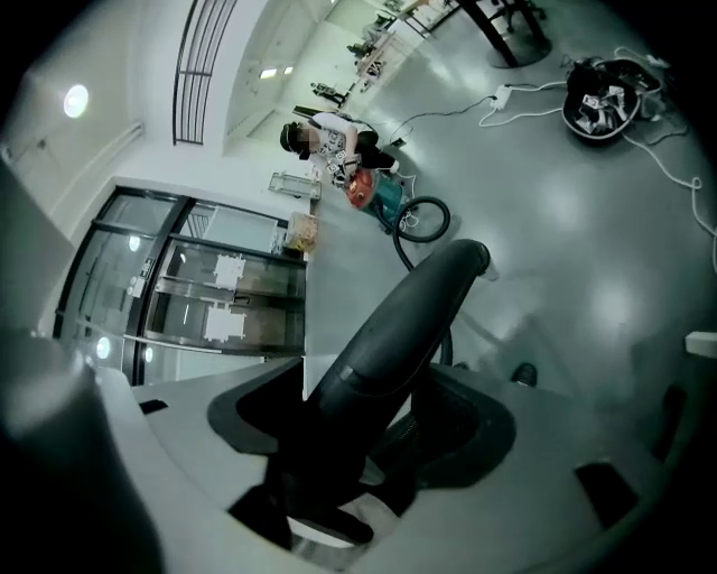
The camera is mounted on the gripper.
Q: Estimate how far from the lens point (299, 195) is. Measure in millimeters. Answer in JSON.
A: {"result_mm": 3388}
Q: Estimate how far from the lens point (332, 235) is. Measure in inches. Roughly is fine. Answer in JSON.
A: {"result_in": 96}
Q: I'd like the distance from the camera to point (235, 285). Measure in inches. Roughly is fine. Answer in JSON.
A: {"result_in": 95}
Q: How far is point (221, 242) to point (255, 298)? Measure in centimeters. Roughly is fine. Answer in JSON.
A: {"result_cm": 122}
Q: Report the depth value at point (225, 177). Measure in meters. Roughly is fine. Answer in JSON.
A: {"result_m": 2.59}
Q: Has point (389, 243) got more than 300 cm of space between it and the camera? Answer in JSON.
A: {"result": false}
